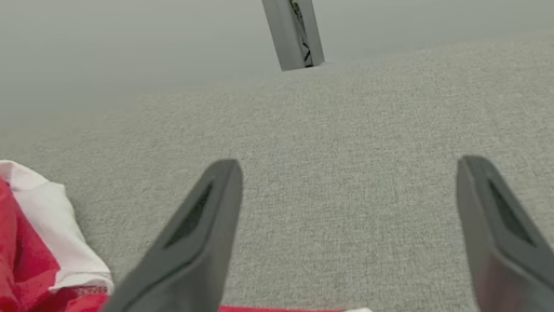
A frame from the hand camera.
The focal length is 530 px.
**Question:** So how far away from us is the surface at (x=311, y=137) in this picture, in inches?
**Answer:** About 13.5 in.

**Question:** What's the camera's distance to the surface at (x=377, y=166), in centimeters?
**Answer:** About 30.1 cm from the camera.

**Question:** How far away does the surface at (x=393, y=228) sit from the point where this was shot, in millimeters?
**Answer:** About 257 mm.

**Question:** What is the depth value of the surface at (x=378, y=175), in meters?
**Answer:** 0.294 m from the camera.

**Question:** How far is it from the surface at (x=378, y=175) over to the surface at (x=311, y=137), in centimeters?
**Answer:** It comes to 6.3 cm.

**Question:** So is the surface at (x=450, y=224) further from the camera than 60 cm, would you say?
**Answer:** No.

